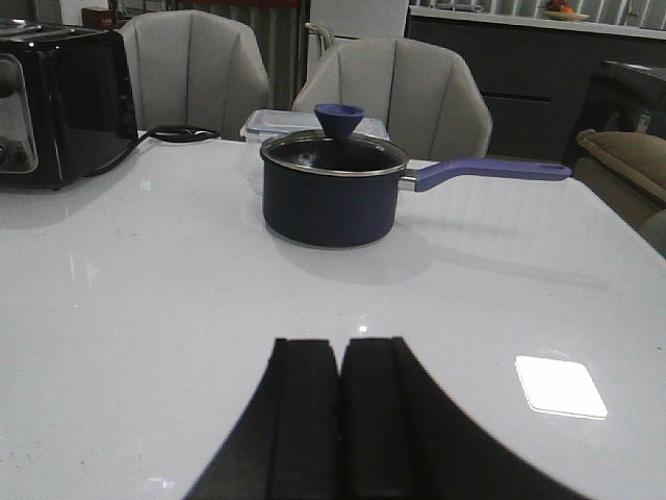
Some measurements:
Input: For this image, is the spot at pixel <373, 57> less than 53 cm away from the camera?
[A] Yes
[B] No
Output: [B] No
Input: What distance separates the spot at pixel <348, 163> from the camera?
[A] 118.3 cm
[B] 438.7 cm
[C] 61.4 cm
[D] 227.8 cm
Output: [C] 61.4 cm
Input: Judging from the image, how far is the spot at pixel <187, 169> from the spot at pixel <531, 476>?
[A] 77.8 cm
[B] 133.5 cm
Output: [A] 77.8 cm
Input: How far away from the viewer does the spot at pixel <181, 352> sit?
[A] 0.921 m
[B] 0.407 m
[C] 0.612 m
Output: [B] 0.407 m
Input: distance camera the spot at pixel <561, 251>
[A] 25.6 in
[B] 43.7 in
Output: [A] 25.6 in
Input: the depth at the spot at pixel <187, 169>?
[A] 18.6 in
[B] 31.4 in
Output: [B] 31.4 in
